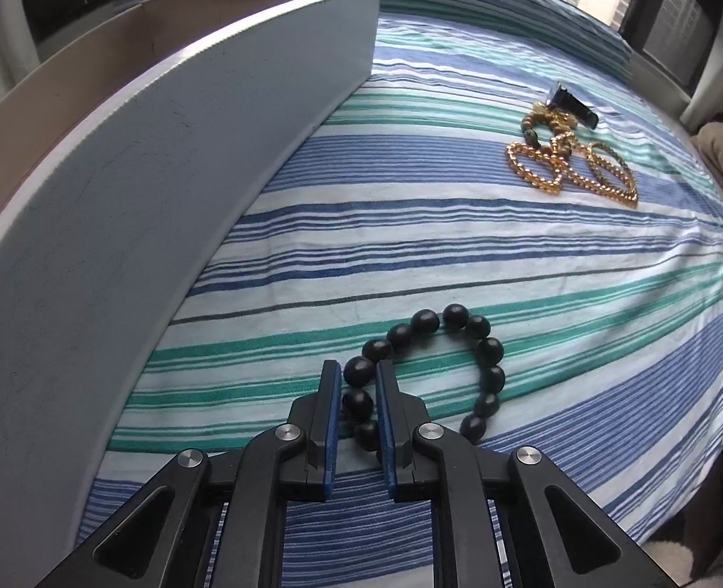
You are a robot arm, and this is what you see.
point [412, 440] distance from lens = 76 mm
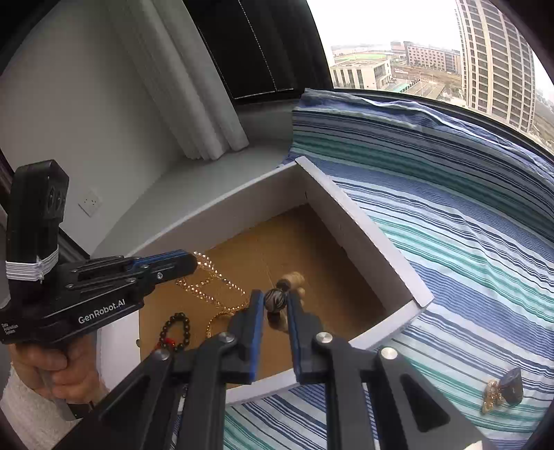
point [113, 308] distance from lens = 89 mm
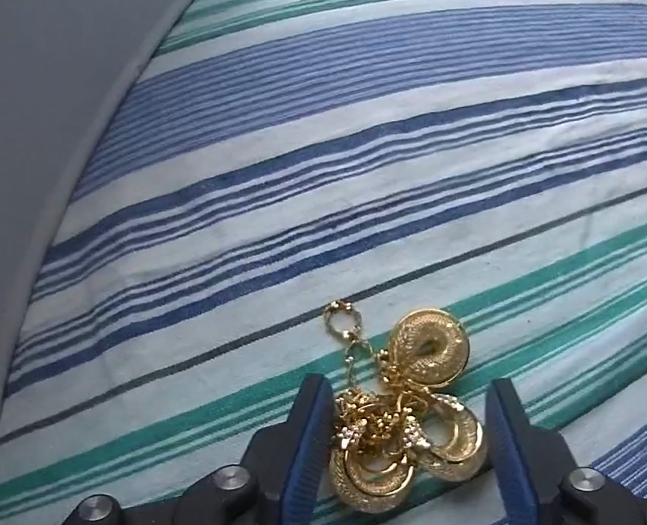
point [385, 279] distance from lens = 143 mm
